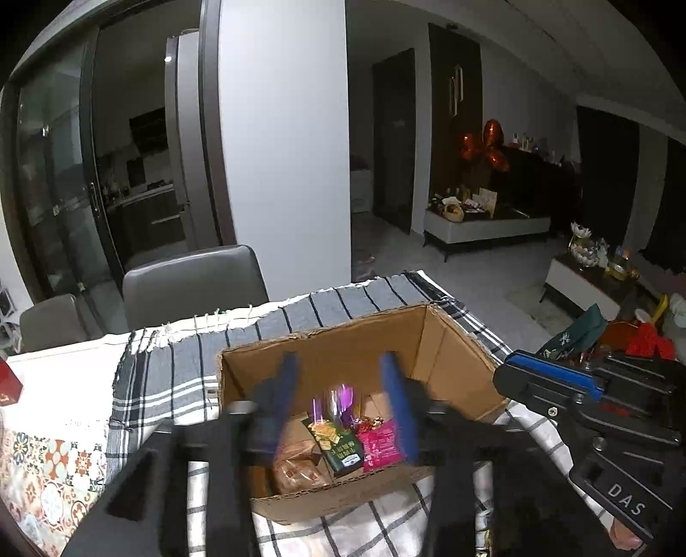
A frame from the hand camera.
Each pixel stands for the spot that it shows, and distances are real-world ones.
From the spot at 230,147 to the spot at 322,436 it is 116 cm.
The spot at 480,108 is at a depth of 185 cm.
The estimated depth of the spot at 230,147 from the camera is 97 cm.
